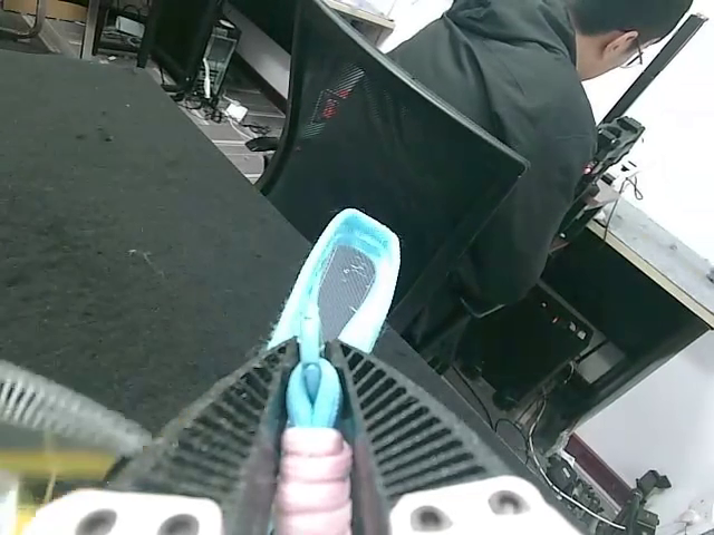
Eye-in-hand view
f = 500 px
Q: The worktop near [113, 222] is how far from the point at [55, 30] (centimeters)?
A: 209.4 cm
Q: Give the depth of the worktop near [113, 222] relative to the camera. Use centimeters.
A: About 43.4 cm from the camera.
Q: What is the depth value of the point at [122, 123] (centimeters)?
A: I'd say 55.5 cm.
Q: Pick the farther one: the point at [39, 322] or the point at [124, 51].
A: My answer is the point at [124, 51].
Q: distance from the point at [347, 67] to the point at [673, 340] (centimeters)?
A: I'd say 117.8 cm.
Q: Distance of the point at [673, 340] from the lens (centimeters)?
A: It's roughly 134.7 cm from the lens.
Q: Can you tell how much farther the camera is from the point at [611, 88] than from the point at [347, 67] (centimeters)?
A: My estimate is 84.1 cm.
